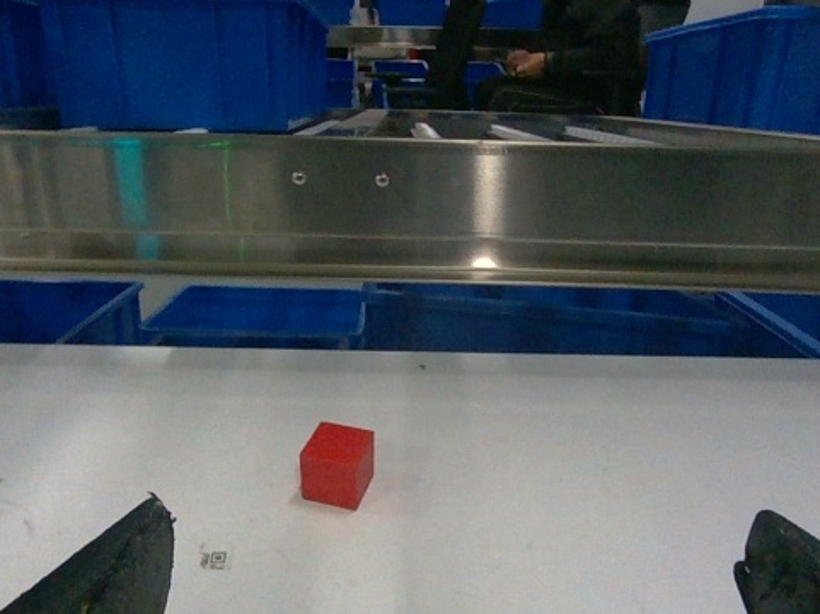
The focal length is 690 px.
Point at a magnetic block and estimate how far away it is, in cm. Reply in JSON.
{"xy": [338, 452], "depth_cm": 39.5}
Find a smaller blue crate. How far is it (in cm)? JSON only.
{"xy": [208, 307], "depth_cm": 145.6}
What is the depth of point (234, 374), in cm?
52.8
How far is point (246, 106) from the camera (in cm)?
90.1
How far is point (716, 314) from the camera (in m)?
0.862
